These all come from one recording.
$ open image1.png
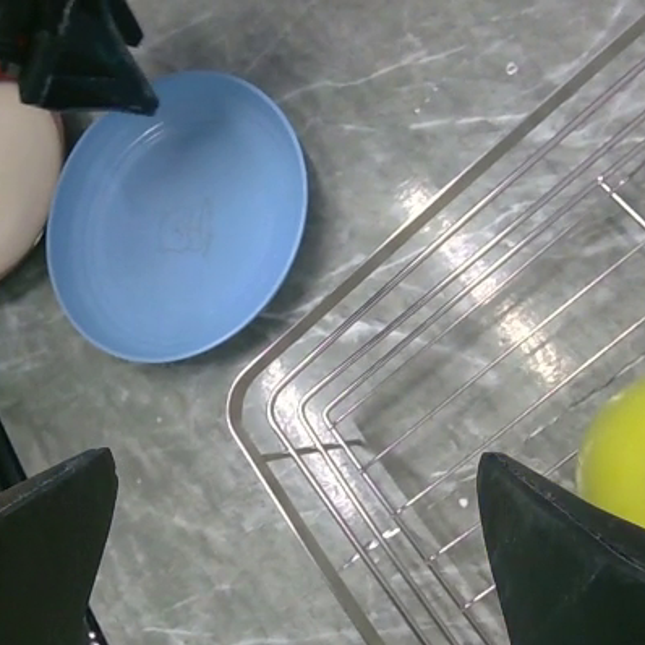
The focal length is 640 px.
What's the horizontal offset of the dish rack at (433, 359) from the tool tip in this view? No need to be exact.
3 inches to the right
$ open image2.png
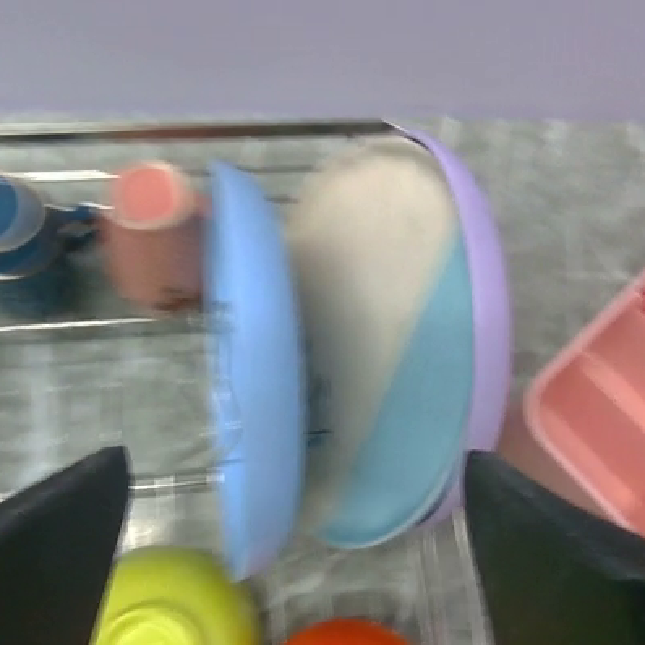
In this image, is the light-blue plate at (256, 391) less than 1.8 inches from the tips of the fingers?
no
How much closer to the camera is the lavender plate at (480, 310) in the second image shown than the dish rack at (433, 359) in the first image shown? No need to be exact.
5 inches
